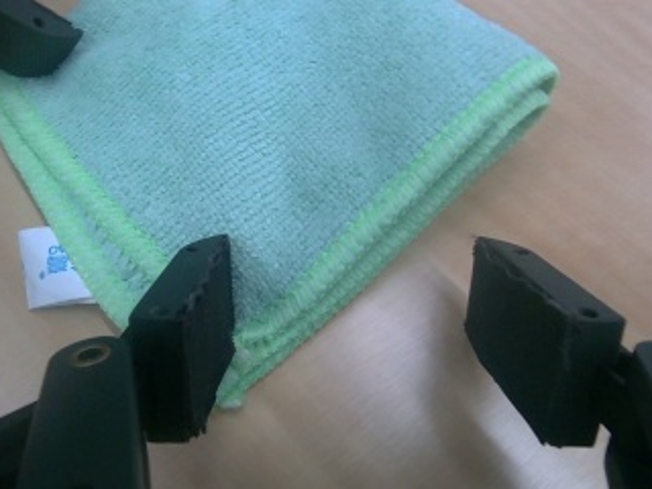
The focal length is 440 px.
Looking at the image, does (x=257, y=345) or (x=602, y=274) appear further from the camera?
(x=602, y=274)

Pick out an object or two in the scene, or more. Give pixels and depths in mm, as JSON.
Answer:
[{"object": "white label", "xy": [49, 267], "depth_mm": 113}, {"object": "cloth", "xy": [290, 131], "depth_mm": 116}]

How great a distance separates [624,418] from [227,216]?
0.079 m

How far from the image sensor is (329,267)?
3.68 inches

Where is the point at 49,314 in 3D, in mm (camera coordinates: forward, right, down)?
(109, -70, 18)

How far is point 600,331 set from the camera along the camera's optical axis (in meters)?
0.064

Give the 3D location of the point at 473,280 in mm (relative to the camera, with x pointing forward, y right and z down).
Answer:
(89, 29, 7)

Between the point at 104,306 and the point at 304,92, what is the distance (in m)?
0.073

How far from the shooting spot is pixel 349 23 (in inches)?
4.60

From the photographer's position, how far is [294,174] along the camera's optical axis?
0.113 metres

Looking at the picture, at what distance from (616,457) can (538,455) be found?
0.132ft

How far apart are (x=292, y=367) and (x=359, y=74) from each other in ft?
0.254

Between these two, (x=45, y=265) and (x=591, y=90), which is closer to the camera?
(x=45, y=265)

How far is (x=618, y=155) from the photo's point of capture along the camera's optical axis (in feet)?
0.435

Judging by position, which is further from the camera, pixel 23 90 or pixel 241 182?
pixel 23 90

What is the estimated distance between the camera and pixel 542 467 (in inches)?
3.86

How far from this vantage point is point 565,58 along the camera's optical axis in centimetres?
14.9

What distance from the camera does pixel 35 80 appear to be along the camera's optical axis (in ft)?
0.438
